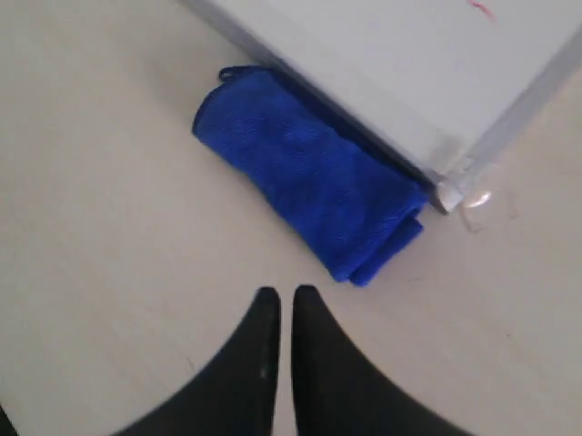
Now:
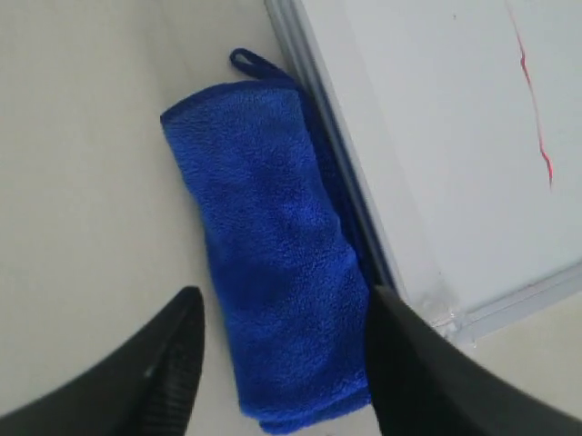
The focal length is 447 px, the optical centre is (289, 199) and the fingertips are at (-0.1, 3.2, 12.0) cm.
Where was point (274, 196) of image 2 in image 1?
[277, 134]
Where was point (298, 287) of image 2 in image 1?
[321, 179]
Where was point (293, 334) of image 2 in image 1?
[333, 209]
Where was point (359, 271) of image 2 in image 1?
[366, 154]
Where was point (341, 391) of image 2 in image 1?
[387, 227]
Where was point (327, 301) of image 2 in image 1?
[346, 178]
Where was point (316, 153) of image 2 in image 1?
[297, 98]
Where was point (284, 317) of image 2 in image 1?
[322, 201]
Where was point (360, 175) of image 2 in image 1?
[335, 98]
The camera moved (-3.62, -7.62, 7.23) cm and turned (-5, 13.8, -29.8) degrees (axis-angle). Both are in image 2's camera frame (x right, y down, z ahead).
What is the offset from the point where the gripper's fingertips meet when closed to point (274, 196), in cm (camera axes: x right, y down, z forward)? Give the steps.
Match in image 1: (277, 134)
Lens distortion: small
Corrected for the turn = (277, 134) rotated by (5, -13.8, 29.8) degrees = (217, 67)
Parallax in y = 67 - 196 = -129 px
Pixels from centre = 67 - 199 = -132 px
Depth = (focal length * move down - pixels from centre * move ahead) / parallax = (447 * (-7.62) - (-132) * 7.23) / (-129) = (-3406.14 - (-954.36)) / (-129) = -2451.78 / (-129) = 19.0 cm
Right of the camera = (x - centre x) * depth / focal length = (274 - 289) * 19.0 / 447 = -0.6 cm
Down from the camera = (y - centre y) * depth / focal length = (196 - 199) * 19.0 / 447 = -0.1 cm
Offset = (right, down, depth) - fingertips = (-0.6, -0.1, 19.0) - (-0.1, 3.2, 12.0) = (-0.5, -3.3, 7.0) cm
Is that point where the fingertips would close? no
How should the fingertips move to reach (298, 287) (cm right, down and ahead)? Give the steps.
Match in image 1: (321, 179)
Lens distortion: small
Corrected for the turn = (321, 179) rotated by (5, -13.8, 29.8) degrees = (233, 132)
Parallax in y = 132 - 287 = -155 px
Pixels from centre = 132 - 199 = -67 px
Depth = (focal length * move down - pixels from centre * move ahead) / parallax = (447 * (-7.62) - (-67) * 7.23) / (-155) = (-3406.14 - (-484.41)) / (-155) = -2921.73 / (-155) = 18.8 cm
Right of the camera = (x - centre x) * depth / focal length = (298 - 289) * 18.8 / 447 = 0.4 cm
Down from the camera = (y - centre y) * depth / focal length = (287 - 199) * 18.8 / 447 = 3.7 cm
Offset = (right, down, depth) - fingertips = (0.4, 3.7, 18.8) - (-0.1, 3.2, 12.0) = (0.5, 0.5, 6.8) cm
Is that point where the fingertips would close? no
